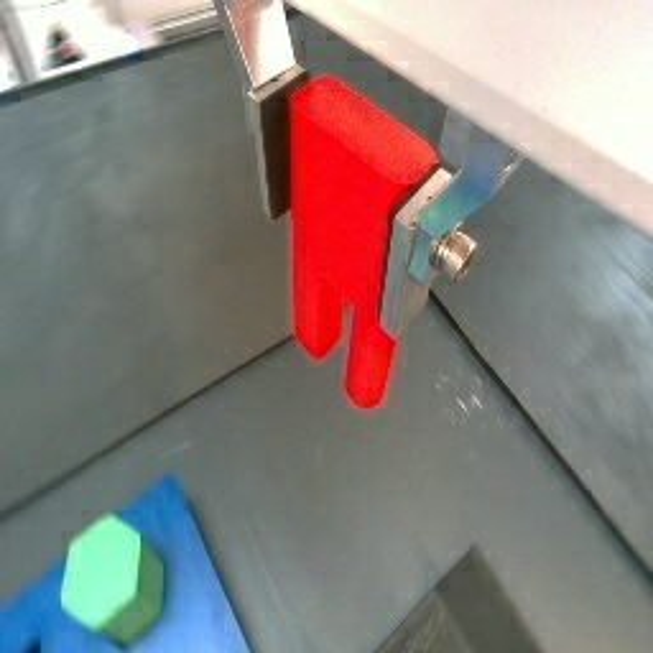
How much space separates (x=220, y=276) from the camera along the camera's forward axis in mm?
355

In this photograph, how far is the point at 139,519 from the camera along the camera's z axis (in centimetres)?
26.4

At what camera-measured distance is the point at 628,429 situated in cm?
32.0

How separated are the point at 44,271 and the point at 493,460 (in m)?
0.384

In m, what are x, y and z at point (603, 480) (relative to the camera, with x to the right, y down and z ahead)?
(0.235, 0.096, 0.326)

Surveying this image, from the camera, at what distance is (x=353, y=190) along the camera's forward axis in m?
0.123

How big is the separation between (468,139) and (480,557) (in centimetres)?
25.5

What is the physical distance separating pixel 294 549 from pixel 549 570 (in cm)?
20.1

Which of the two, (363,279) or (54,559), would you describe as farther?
(54,559)

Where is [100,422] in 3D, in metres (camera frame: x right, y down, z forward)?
(-0.179, 0.059, 0.325)

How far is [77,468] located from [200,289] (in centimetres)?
14.7

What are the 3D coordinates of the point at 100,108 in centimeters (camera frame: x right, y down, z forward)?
(-16.8, -12.6, 30.3)

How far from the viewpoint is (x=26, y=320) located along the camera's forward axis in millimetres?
296

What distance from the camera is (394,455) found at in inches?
13.70

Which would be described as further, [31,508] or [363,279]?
[31,508]

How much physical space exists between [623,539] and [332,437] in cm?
24.2

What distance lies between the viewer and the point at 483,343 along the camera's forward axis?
0.389 metres

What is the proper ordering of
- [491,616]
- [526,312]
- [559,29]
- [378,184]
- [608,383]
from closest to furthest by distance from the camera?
[559,29]
[378,184]
[491,616]
[608,383]
[526,312]

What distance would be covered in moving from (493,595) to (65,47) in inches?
21.08

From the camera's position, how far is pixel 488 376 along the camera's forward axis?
0.390 metres

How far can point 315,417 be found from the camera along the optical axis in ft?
1.184

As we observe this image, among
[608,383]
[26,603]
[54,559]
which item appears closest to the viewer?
[26,603]
